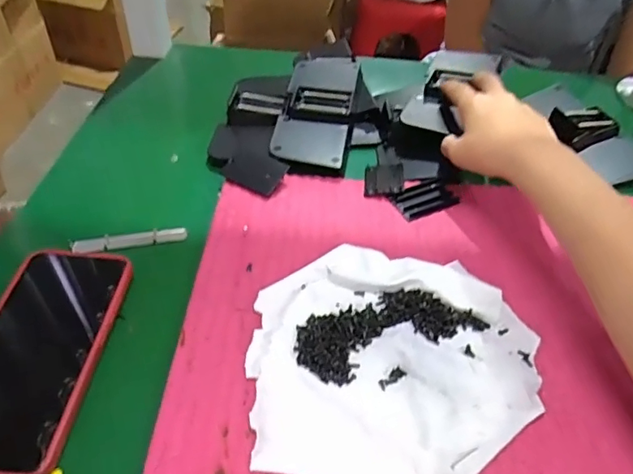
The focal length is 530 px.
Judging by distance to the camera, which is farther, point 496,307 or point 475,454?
point 496,307

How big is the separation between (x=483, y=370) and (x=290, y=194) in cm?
22.1

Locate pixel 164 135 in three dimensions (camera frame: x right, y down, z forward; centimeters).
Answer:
(-15.8, -10.5, 54.8)

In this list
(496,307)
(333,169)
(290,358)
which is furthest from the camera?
(333,169)

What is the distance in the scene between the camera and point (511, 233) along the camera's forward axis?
1.437ft

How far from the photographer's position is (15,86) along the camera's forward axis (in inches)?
70.06

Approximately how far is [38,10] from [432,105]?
1857mm

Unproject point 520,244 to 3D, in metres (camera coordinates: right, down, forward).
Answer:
(0.165, 0.006, 0.427)

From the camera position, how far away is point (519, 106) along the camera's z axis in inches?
17.29

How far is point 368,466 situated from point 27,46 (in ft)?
6.876

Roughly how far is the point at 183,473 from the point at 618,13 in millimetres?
932

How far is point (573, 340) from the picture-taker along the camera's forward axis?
36.4 centimetres

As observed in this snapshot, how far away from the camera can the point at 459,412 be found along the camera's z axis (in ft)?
1.059

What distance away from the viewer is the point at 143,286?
40.1 centimetres

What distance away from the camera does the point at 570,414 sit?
328 millimetres

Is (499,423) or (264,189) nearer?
(499,423)

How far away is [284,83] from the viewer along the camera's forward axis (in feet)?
1.823

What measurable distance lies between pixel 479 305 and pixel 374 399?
110mm

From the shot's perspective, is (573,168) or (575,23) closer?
(573,168)

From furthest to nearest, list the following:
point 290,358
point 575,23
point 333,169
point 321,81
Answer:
point 575,23
point 321,81
point 333,169
point 290,358

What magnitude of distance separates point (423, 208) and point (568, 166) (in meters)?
0.124

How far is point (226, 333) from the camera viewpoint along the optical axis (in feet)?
1.173

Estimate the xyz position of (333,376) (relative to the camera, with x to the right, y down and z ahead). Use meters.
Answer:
(0.011, 0.089, 0.337)
